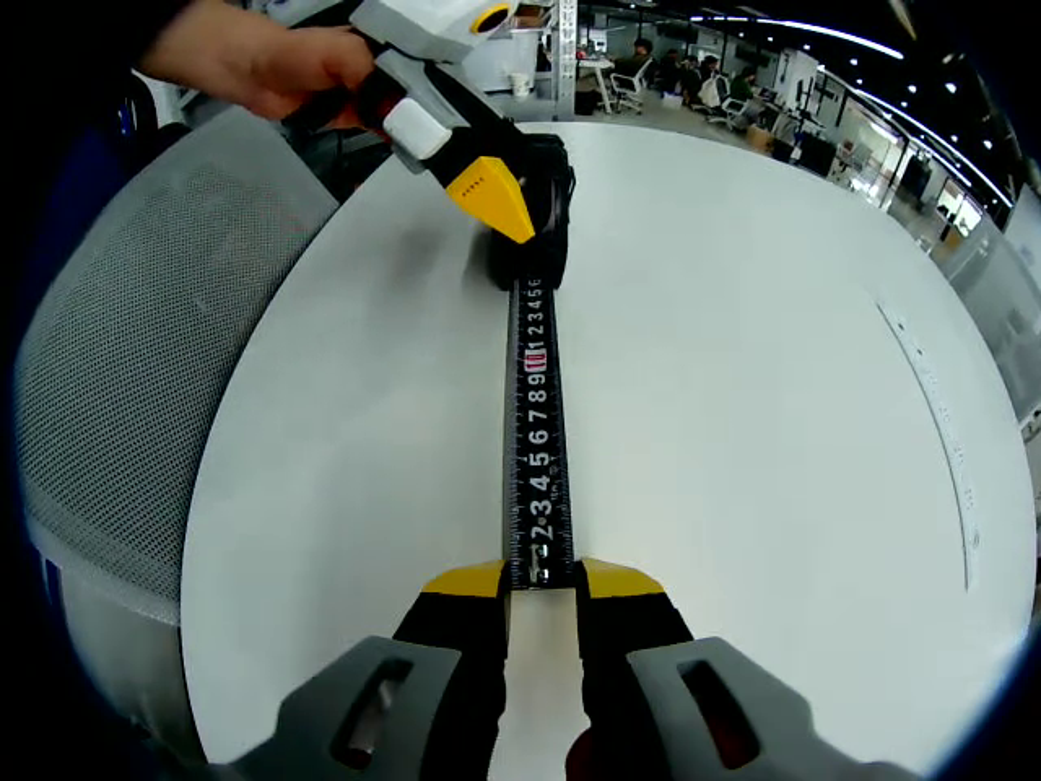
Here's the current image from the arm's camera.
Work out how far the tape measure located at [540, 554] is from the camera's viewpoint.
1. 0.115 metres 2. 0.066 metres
1
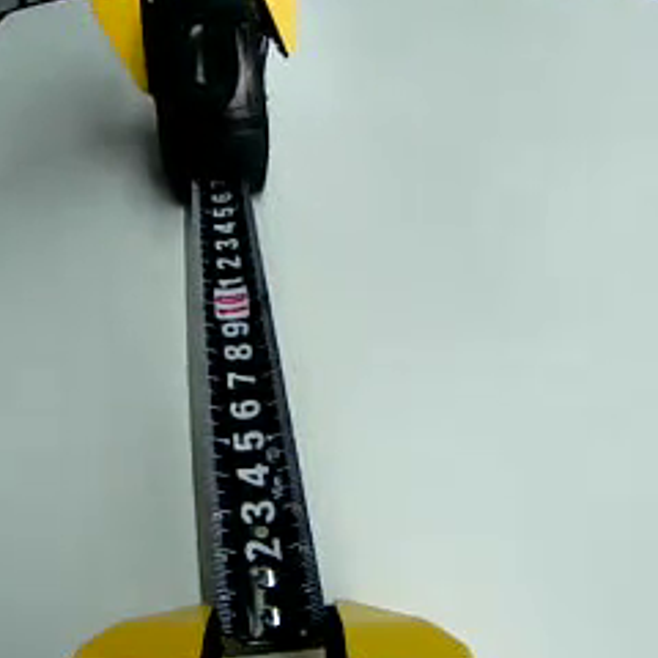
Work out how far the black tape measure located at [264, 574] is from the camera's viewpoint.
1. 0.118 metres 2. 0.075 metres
1
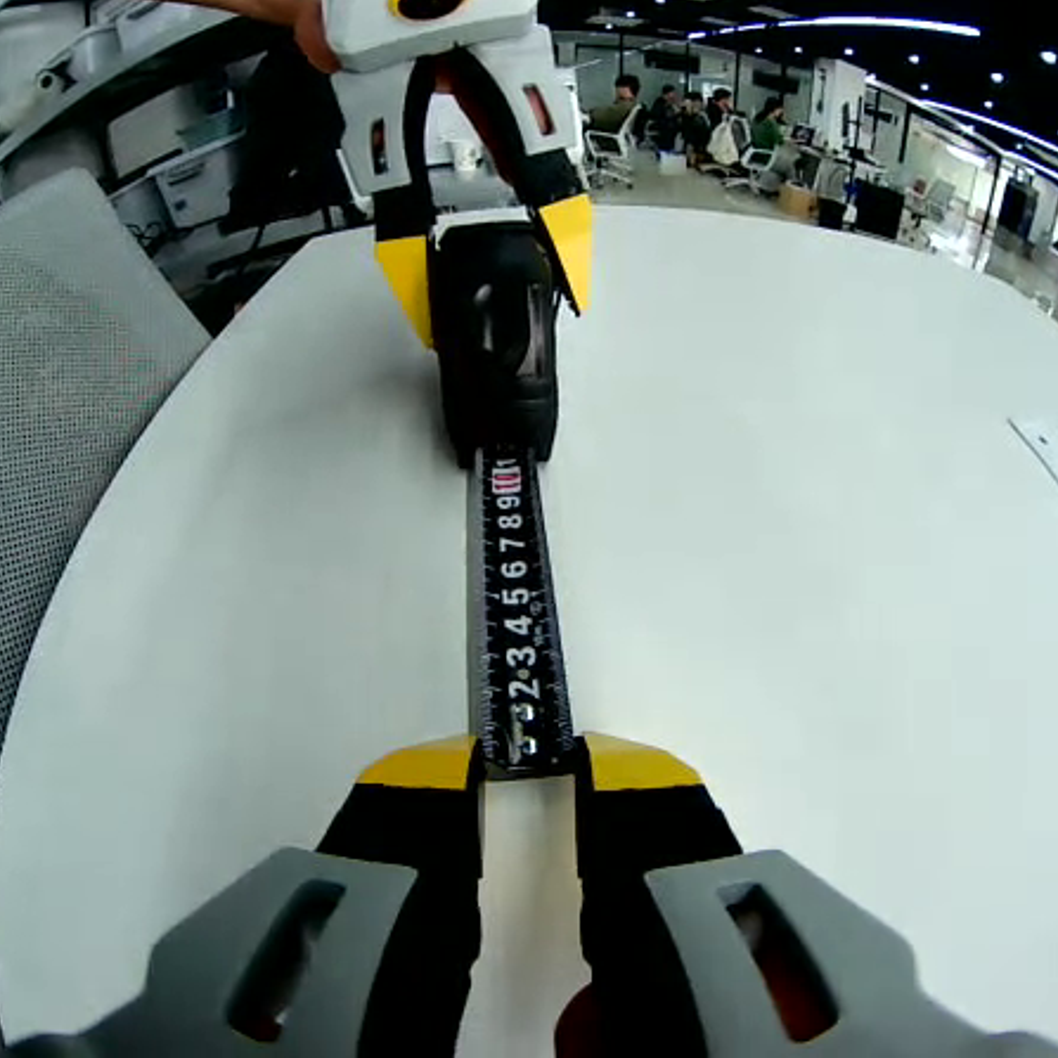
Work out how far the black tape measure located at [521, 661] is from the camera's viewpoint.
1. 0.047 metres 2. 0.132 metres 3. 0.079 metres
2
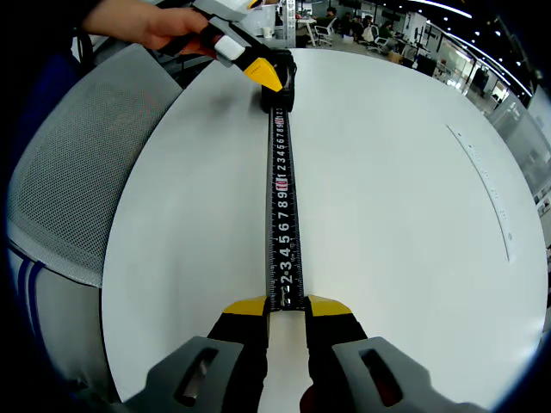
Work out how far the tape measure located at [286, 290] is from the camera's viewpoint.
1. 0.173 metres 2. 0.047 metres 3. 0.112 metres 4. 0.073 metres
3
